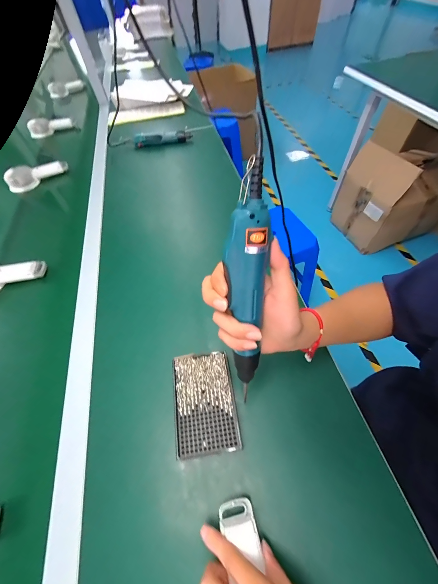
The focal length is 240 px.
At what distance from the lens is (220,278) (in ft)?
0.782

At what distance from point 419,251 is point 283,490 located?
1510 millimetres

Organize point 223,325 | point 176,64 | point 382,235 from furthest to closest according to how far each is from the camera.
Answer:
point 176,64
point 382,235
point 223,325

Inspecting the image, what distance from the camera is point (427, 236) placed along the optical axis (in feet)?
4.212

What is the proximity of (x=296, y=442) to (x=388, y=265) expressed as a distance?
1371 mm

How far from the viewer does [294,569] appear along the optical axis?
10.73 inches

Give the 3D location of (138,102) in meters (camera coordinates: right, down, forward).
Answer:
(-0.341, -0.805, 1.003)

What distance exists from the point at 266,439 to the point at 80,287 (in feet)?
1.491

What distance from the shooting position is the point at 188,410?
0.348 m

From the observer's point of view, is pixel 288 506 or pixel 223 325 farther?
pixel 288 506

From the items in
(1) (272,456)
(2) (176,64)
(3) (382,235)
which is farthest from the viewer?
(2) (176,64)

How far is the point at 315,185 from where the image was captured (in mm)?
1826

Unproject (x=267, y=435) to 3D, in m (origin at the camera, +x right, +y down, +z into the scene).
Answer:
(0.071, 0.210, 0.345)

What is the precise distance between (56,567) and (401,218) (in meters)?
1.579

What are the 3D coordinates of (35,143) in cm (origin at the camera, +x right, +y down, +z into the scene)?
(-85.5, -69.1, 109.9)

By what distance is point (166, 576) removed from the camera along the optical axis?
0.941 ft

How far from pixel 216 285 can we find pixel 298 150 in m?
2.396

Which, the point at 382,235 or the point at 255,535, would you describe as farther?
the point at 382,235

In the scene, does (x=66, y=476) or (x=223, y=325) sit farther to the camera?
(x=66, y=476)

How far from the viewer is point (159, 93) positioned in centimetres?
103.3

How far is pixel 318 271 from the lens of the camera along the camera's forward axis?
51.99 inches

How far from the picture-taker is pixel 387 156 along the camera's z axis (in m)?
1.028

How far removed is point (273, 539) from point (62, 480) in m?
0.279
